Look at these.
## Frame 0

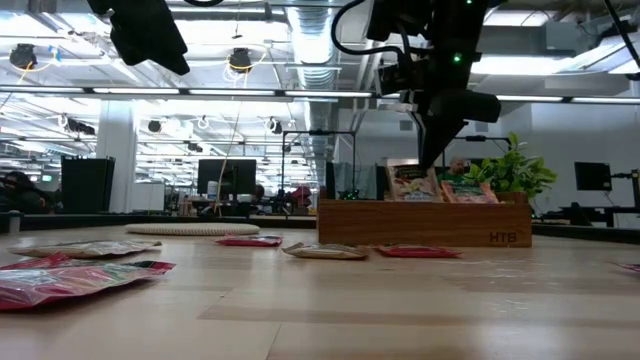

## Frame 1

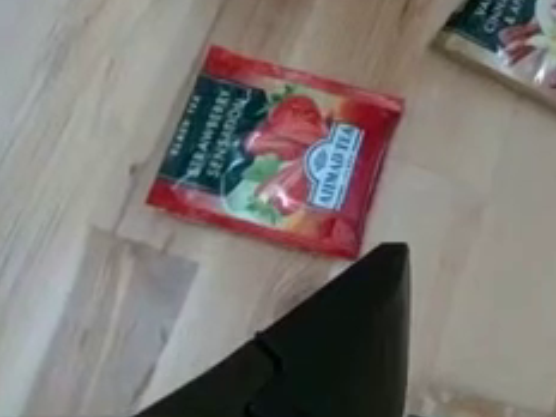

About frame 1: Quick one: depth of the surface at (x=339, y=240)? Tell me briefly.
Somewhere near 27.7cm.
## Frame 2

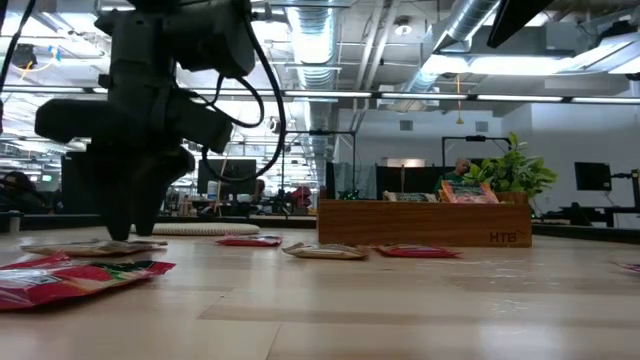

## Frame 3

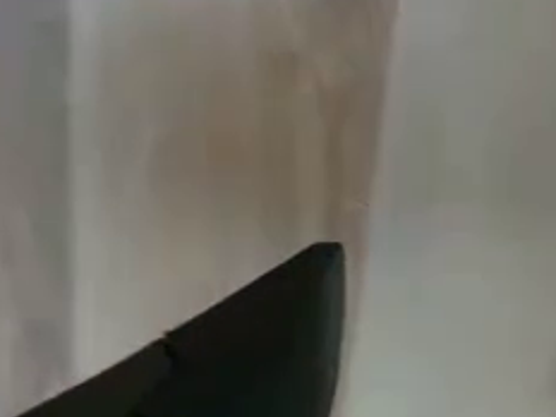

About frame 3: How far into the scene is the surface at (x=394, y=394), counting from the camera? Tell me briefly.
It's 12.7cm away.
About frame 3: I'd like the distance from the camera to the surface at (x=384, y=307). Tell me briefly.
The depth is 12.0cm.
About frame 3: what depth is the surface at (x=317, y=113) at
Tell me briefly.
It's roughly 11.0cm from the lens.
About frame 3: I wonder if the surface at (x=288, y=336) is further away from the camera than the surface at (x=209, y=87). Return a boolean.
False
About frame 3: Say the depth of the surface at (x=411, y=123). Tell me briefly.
About 10.7cm from the camera.
